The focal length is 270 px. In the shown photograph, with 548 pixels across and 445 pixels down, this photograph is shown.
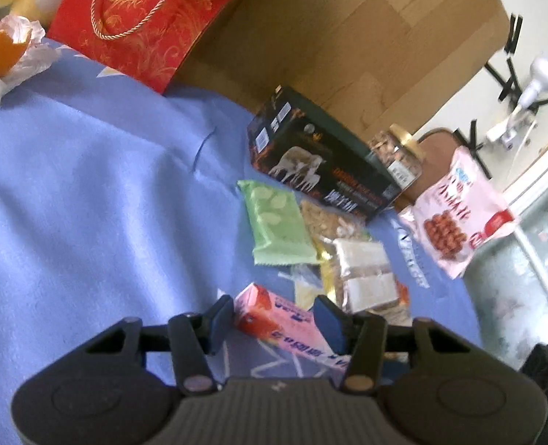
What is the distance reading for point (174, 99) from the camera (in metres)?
0.29

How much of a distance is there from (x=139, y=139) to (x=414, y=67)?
1.458 feet

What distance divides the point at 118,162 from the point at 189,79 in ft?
0.86

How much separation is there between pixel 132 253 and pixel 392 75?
468 mm

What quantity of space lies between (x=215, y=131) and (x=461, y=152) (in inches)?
19.78

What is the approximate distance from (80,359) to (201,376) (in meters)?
0.04

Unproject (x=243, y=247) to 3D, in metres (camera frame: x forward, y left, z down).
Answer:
(0.200, 0.023, 0.019)

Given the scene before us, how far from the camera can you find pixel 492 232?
0.46 m

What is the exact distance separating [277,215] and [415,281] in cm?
28.9

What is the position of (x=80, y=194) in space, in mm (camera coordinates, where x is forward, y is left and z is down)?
(138, 120, -19)

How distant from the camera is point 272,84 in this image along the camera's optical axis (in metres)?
0.41

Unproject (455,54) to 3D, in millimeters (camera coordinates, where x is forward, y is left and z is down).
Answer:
(342, -326, -313)

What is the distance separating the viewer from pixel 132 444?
0.03 metres

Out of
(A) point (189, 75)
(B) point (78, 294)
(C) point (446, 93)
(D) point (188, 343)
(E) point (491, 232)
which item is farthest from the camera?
(E) point (491, 232)

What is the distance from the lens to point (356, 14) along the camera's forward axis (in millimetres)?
316

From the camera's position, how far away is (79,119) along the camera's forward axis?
0.17 meters

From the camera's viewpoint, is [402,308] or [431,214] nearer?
[402,308]

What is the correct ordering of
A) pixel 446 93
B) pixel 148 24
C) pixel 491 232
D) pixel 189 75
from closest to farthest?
pixel 148 24 → pixel 189 75 → pixel 446 93 → pixel 491 232

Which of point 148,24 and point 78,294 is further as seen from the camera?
point 148,24

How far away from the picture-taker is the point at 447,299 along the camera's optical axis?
426mm

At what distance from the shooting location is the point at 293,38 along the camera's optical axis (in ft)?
1.15

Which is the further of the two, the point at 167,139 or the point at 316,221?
the point at 316,221

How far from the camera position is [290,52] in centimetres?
36.8
